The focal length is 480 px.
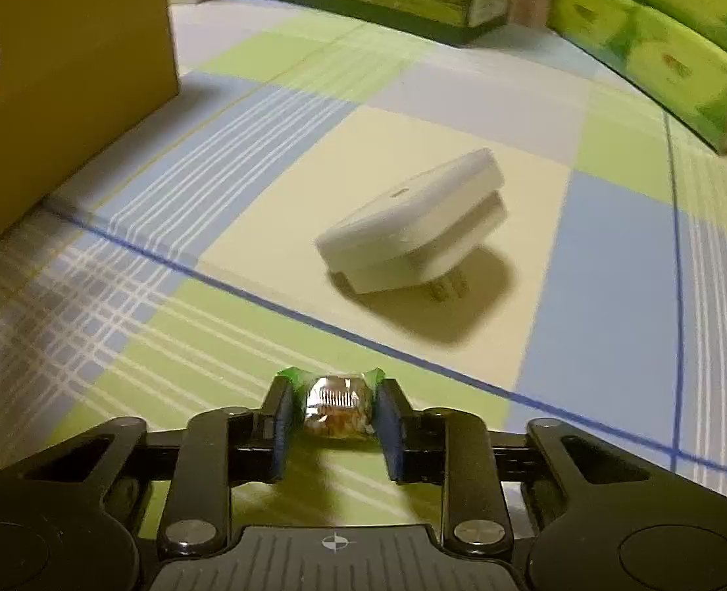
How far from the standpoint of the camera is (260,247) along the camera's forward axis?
22.0 centimetres

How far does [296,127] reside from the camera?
0.954ft

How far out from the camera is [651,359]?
19.1cm

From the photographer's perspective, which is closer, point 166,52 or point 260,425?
point 260,425

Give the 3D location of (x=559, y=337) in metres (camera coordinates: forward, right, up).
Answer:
(0.197, 0.083, -0.018)

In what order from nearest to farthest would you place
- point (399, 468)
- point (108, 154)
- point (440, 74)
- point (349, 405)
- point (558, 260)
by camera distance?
1. point (399, 468)
2. point (349, 405)
3. point (558, 260)
4. point (108, 154)
5. point (440, 74)

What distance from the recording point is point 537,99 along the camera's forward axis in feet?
1.13

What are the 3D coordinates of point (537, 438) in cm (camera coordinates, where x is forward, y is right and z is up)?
(8.6, 3.3, -2.7)

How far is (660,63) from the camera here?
0.34 meters

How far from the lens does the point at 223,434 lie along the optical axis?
0.09m

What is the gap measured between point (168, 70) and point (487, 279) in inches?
9.95

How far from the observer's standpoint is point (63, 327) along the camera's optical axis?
0.599ft

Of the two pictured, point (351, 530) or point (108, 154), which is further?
point (108, 154)

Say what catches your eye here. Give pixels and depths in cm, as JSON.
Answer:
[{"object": "pinched candy", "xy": [339, 405], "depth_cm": 13.1}]

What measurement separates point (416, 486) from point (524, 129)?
249 millimetres

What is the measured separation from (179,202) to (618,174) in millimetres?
266

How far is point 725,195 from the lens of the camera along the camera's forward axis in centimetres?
28.5

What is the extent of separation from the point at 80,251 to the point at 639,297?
0.27 metres
